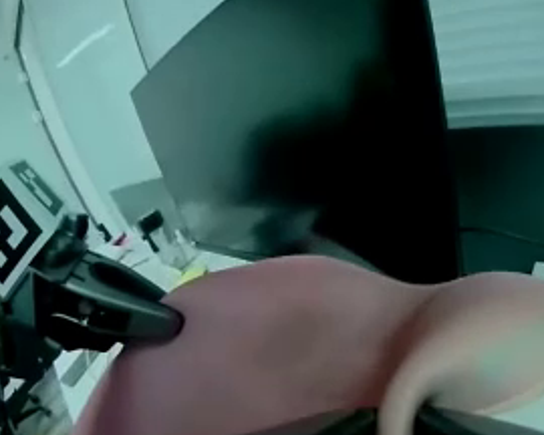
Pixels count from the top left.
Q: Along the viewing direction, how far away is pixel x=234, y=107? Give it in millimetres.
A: 412 millimetres
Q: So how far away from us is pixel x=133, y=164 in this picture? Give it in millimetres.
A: 1305 millimetres
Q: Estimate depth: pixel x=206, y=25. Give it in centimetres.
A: 38.4 centimetres
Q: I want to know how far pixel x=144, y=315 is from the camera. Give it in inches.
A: 9.9 inches
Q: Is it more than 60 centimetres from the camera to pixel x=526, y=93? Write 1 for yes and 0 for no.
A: 0
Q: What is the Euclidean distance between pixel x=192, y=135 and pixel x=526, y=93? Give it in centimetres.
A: 49.9 centimetres
